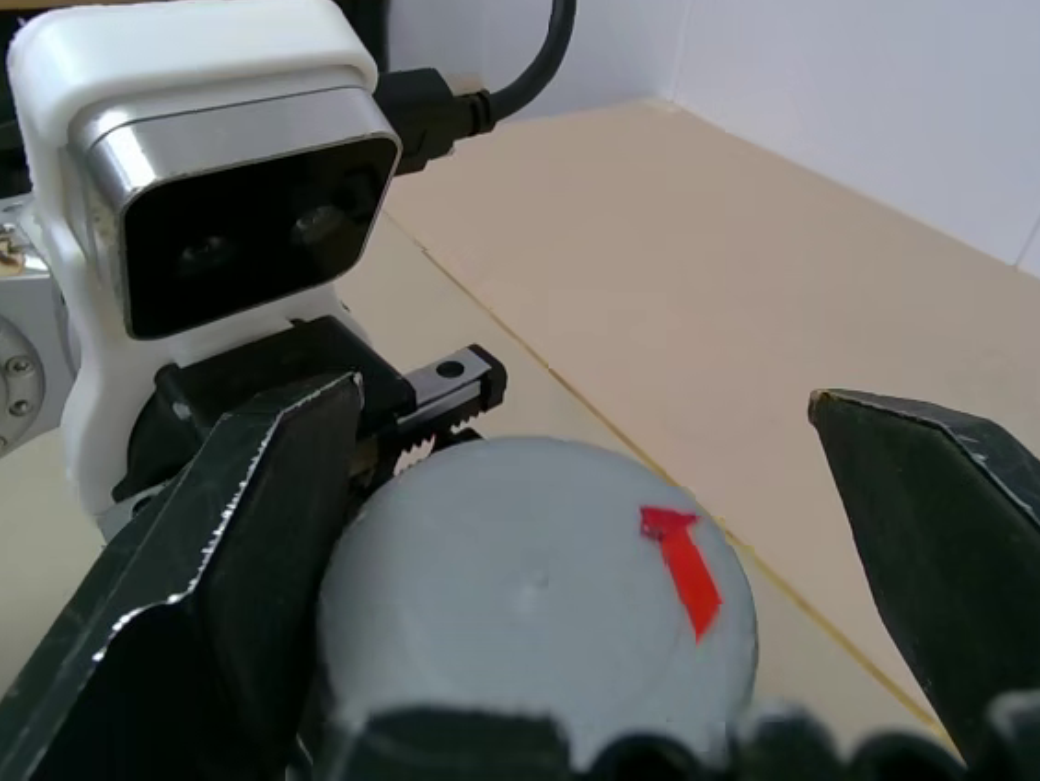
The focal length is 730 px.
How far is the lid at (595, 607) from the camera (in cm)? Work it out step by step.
Actual size ≈ 4.6 cm
Edge pixels: (332, 563), (753, 634)
Apparent size = sqrt((753 - 332)^2 + (634 - 563)^2) = 427 px
Distance = focal length * actual size / apparent size = 730 * 4.6 / 427 = 7.9 cm
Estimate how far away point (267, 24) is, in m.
0.105
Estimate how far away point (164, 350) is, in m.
0.134
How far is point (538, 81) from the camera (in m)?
0.155
